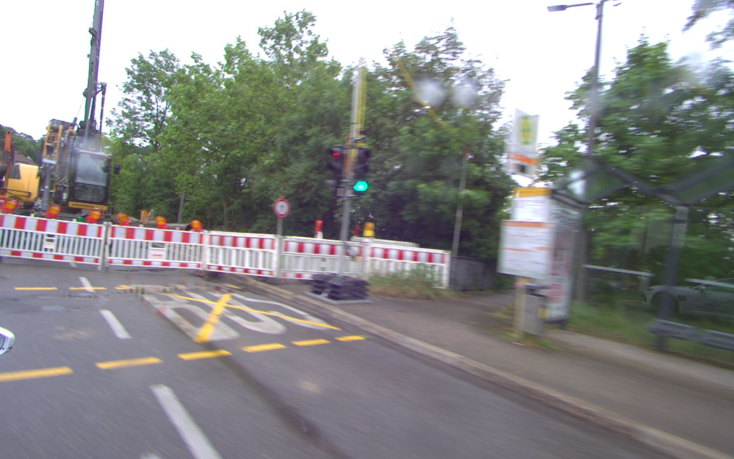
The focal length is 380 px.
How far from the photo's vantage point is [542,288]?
20.0 feet

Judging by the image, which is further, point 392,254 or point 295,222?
point 295,222

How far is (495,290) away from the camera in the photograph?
12351 mm

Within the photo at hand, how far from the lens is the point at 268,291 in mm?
8447

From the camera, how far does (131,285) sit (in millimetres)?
7609

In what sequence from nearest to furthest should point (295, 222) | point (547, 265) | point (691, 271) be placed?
1. point (547, 265)
2. point (691, 271)
3. point (295, 222)

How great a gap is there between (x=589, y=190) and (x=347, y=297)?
722 centimetres

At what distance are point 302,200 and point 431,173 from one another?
6982 millimetres

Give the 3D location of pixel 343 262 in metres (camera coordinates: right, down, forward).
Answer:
(-0.52, 0.45, 7.82)

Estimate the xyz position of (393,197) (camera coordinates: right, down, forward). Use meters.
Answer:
(0.74, -1.22, 11.24)

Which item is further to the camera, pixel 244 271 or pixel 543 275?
pixel 244 271

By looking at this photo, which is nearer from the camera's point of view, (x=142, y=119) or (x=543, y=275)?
(x=543, y=275)

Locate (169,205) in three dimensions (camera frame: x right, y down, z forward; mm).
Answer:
(-14745, -2402, 27855)

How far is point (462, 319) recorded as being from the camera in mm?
7211

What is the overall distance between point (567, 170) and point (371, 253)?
18.8 ft

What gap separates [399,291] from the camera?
28.9ft

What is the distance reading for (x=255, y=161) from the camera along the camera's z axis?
1905 centimetres

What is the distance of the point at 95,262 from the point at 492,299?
9.95 metres

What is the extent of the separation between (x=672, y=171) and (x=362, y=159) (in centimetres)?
699

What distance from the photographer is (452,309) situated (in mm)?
8212

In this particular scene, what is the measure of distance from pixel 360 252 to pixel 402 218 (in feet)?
10.5

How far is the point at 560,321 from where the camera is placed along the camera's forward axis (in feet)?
22.6

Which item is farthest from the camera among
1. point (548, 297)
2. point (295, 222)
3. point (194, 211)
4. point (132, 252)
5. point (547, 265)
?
point (194, 211)
